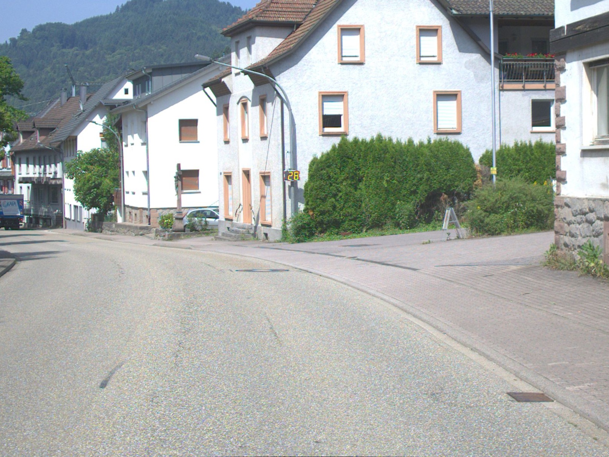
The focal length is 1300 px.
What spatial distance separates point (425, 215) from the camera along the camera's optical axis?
4918 centimetres

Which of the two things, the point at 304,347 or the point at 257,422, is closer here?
the point at 257,422

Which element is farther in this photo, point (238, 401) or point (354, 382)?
point (354, 382)

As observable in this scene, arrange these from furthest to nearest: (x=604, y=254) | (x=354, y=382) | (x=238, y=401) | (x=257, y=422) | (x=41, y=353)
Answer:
(x=604, y=254) → (x=41, y=353) → (x=354, y=382) → (x=238, y=401) → (x=257, y=422)

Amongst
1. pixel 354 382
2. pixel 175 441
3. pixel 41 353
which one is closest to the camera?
pixel 175 441

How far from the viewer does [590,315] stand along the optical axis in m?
16.0

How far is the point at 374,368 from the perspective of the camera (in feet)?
40.3

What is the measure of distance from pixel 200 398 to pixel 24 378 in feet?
7.11

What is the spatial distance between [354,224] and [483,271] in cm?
2507

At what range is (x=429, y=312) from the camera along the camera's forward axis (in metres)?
17.7

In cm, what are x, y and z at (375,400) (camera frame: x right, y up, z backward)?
(56, -135, -1026)

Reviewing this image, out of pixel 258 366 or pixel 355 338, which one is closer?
pixel 258 366

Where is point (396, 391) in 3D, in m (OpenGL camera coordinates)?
(0.76, -1.34, -10.78)

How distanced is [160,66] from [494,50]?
28.3 metres

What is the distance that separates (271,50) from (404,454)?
159 ft

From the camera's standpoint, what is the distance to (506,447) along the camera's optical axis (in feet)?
27.5

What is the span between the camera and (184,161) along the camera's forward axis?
76839 millimetres

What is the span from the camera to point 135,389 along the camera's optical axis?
10751 millimetres

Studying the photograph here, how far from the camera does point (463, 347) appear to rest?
14016 millimetres

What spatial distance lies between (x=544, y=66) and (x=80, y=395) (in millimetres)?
49524

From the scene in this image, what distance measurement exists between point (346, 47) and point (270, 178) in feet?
22.0

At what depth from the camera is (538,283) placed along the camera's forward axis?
67.6ft

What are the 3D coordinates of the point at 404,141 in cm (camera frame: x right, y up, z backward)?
(377, 327, -4934)
